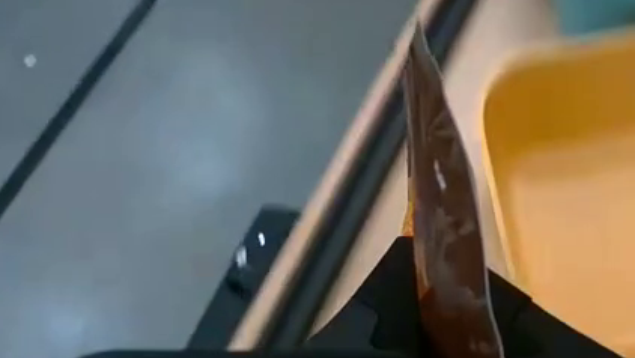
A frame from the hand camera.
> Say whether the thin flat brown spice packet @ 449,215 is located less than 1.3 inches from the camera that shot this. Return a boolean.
false
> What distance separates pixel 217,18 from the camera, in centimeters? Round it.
roughly 162 centimeters
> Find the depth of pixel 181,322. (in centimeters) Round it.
roughly 124 centimeters
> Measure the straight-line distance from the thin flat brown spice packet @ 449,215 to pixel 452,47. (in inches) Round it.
roughly 11 inches
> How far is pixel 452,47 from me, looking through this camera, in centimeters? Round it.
roughly 31 centimeters
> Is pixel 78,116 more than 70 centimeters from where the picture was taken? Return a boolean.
true
